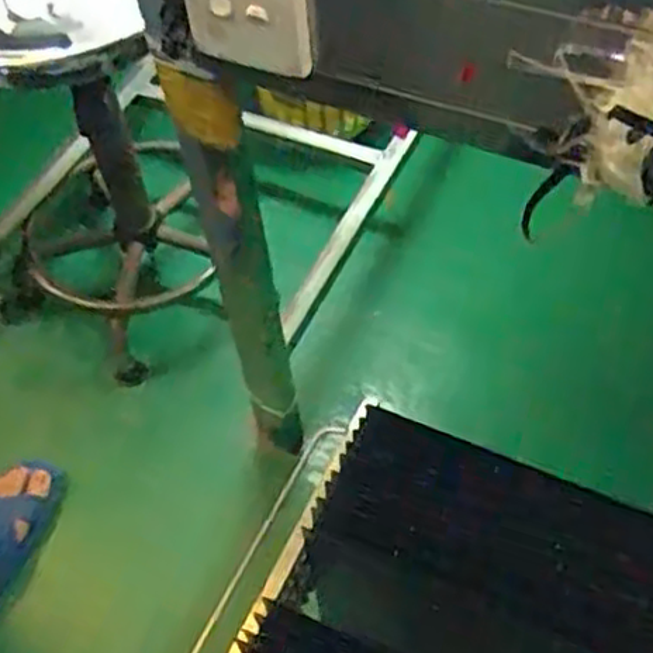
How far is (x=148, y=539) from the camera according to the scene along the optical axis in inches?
48.68

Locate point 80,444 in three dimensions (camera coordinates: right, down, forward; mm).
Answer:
(-356, 170, 1307)

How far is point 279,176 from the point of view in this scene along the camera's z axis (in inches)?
58.54

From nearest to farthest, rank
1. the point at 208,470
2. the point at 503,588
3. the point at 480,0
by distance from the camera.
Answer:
the point at 480,0 → the point at 503,588 → the point at 208,470

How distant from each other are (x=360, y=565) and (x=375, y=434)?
11.9 centimetres

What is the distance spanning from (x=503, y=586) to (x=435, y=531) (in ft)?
0.243

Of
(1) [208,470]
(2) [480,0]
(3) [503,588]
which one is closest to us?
(2) [480,0]

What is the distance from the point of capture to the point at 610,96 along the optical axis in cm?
48.0

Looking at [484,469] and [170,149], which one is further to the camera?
[170,149]

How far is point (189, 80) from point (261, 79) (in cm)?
7.7

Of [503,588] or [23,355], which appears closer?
[503,588]

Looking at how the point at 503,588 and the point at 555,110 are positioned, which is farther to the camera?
the point at 503,588

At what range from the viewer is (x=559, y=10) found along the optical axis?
19.27 inches

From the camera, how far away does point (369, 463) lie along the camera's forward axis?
0.846m

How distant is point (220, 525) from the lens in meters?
1.238

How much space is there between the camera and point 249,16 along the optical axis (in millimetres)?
586

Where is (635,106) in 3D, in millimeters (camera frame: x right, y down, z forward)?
(162, -115, 464)

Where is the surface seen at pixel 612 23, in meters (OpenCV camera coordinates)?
(0.156, -0.165, 0.481)

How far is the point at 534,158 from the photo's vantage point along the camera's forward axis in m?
0.570

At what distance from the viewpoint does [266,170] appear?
1.491m

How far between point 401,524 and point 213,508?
48.9 cm

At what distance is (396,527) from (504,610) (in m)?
0.117

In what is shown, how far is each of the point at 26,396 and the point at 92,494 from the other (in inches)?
7.18
